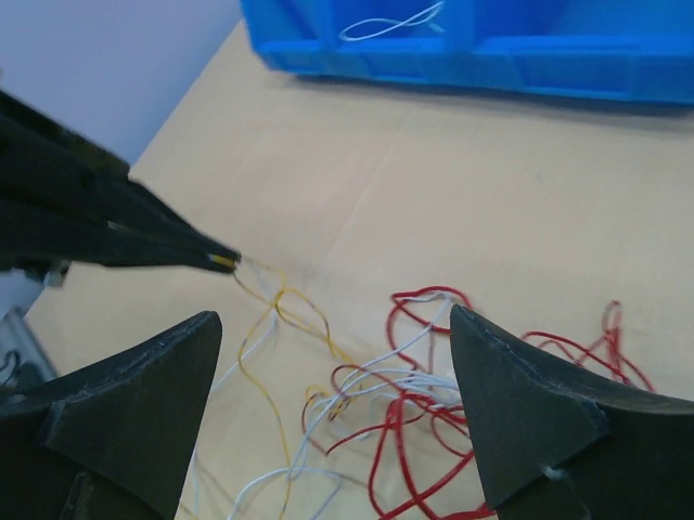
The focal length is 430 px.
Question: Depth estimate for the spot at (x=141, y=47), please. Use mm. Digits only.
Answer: 722

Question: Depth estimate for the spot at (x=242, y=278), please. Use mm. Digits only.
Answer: 396

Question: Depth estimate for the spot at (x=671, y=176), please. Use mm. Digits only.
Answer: 233

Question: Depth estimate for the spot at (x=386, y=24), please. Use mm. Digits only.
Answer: 416

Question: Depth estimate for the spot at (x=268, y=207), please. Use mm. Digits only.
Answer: 431

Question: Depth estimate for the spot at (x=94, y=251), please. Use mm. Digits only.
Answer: 186

